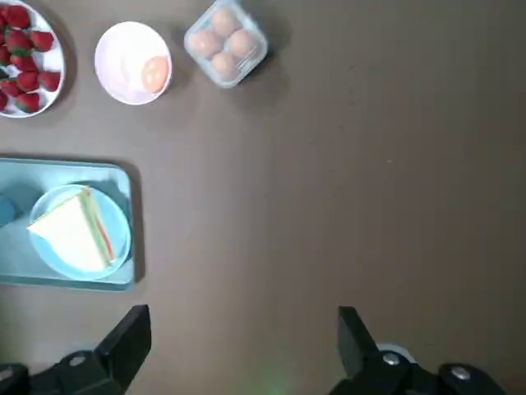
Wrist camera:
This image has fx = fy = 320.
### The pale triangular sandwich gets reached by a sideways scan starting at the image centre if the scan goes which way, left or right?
Left.

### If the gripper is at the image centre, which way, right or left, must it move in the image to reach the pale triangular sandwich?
Left.

